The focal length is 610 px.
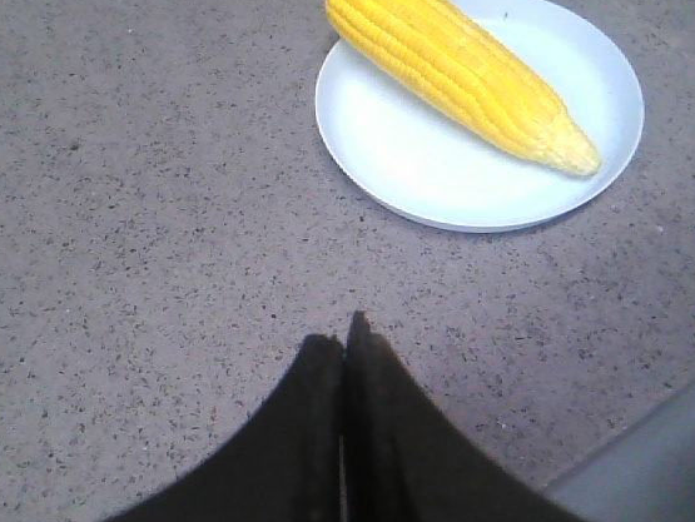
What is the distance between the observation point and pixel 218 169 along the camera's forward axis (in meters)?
0.357

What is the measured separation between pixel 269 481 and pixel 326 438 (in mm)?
16

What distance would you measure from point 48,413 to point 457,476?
0.269 m

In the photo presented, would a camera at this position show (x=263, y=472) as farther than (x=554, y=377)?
No

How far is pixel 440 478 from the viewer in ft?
0.237

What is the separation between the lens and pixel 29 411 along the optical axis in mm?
291

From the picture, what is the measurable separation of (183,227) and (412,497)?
0.954ft

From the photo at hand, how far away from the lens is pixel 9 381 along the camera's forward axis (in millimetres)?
299

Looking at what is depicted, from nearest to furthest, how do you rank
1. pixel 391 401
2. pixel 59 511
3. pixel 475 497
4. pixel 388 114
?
1. pixel 475 497
2. pixel 391 401
3. pixel 59 511
4. pixel 388 114

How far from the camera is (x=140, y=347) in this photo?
30.4 centimetres

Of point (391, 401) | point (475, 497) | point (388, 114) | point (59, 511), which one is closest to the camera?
point (475, 497)

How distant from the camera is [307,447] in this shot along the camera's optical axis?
0.079 meters

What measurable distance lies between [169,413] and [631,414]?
0.207 m

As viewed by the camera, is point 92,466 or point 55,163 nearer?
point 92,466

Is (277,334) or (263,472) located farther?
(277,334)

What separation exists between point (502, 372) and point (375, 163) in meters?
0.134

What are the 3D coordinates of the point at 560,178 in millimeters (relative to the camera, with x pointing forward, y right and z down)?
(335, 116, -45)

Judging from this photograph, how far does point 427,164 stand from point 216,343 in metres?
0.151

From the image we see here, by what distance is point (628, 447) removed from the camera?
0.879 ft

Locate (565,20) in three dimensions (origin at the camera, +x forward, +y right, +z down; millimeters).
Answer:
(379, 136, -150)

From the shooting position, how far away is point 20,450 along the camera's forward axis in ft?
0.926

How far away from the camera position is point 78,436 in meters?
0.284

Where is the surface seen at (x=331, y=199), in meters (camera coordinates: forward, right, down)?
(0.341, -0.009, -0.034)
